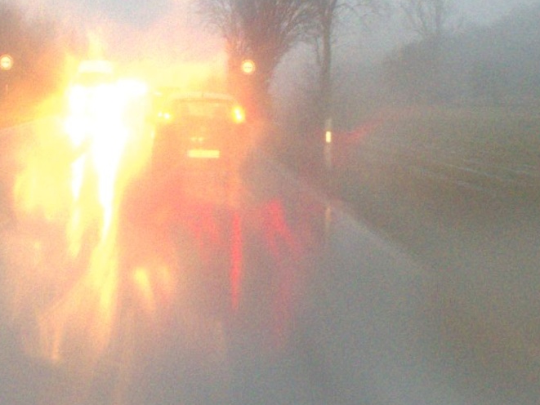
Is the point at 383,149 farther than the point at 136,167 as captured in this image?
Yes

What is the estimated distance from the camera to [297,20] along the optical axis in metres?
57.1

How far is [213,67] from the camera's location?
57.2 metres

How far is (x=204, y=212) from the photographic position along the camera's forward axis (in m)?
20.4

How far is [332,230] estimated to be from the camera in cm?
2468

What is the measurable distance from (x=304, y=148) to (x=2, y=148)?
112 feet

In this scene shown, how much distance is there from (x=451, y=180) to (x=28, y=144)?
40.1 metres

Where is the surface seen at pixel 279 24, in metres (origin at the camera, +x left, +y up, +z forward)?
(-0.44, 7.36, 56.99)

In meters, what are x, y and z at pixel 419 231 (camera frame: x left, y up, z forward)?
(-1.63, -0.30, 14.55)

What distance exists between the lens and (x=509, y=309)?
9.46 metres

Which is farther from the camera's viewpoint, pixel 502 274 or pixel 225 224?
pixel 225 224

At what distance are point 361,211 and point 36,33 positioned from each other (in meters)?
41.5

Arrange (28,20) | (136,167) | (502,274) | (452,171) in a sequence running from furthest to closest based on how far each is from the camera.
1. (28,20)
2. (136,167)
3. (452,171)
4. (502,274)

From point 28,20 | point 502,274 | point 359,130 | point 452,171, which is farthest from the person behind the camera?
point 28,20

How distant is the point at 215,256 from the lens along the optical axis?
20450mm

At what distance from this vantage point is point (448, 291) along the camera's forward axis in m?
10.4

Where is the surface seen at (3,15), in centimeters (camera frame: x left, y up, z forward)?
(1152, 766, 5614)

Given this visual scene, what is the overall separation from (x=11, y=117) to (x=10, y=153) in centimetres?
149

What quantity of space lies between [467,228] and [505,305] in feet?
13.2

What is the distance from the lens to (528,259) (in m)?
12.3

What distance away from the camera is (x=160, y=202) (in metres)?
20.3

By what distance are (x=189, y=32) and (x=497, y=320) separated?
48.7m
